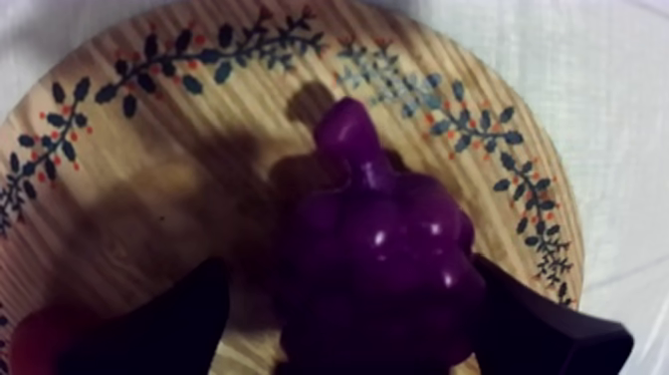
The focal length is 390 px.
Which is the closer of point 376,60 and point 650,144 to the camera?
point 376,60

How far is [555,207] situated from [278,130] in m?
0.127

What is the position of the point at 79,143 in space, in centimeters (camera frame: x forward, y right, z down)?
(11.7, -9.3, -1.7)

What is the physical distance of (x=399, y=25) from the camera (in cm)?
12.5

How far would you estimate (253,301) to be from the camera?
0.498ft

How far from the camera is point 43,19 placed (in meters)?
0.109

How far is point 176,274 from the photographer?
14.3cm

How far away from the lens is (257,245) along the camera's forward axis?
0.146 meters

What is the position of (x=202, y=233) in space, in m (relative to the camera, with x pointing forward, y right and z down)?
(0.140, -0.050, 0.016)

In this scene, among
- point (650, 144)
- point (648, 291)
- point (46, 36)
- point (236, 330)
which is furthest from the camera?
point (648, 291)

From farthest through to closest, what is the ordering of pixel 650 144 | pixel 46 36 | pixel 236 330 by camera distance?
1. pixel 650 144
2. pixel 236 330
3. pixel 46 36

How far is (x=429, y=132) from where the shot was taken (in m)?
0.139

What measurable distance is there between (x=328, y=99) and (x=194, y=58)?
0.048m

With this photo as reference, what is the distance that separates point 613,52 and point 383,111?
0.473 ft

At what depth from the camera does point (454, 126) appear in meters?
0.140

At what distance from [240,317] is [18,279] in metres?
0.105

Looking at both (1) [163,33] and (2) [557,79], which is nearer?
(1) [163,33]

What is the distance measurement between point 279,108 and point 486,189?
0.089 meters

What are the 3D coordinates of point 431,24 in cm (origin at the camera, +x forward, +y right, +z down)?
(13.7, 3.8, -6.5)

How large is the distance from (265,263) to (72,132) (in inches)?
3.57

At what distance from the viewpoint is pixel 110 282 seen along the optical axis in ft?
0.451

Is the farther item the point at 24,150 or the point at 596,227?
the point at 596,227

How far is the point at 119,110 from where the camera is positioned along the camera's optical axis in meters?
0.117
